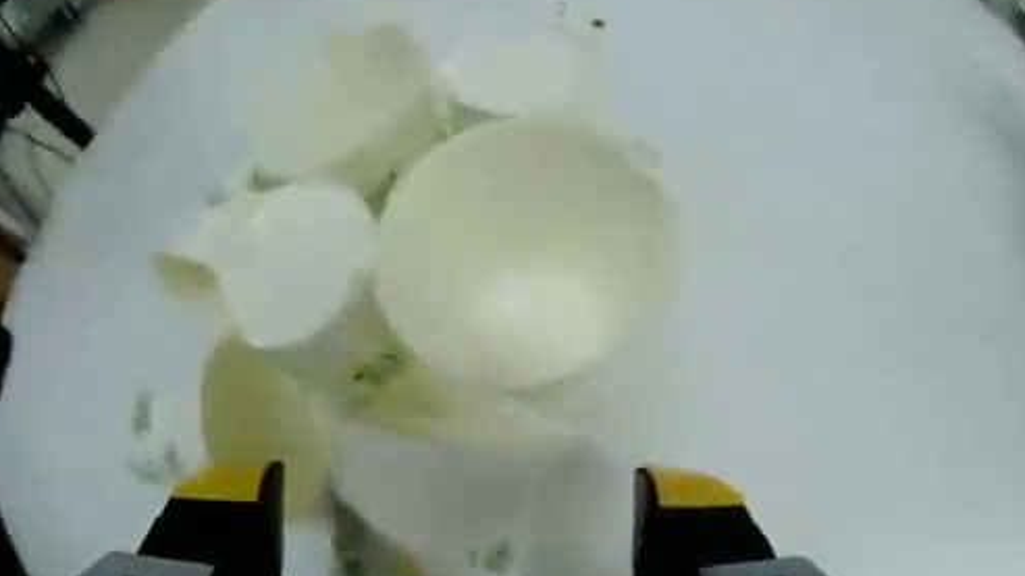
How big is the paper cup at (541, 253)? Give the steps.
Actual size ≈ 7.0 cm
Endpoints: (377, 253), (664, 253)
Size in pixels = 664 - 377 = 287 px
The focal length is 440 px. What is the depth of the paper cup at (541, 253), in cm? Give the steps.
Distance = focal length · actual size / size in pixels = 440 · 7.0 / 287 = 10.7 cm
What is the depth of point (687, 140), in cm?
19.5
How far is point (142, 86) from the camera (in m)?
0.39
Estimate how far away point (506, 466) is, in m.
0.15
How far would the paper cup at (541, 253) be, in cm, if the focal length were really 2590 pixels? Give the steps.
Distance = focal length · actual size / size in pixels = 2590 · 7.0 / 287 = 63.2 cm
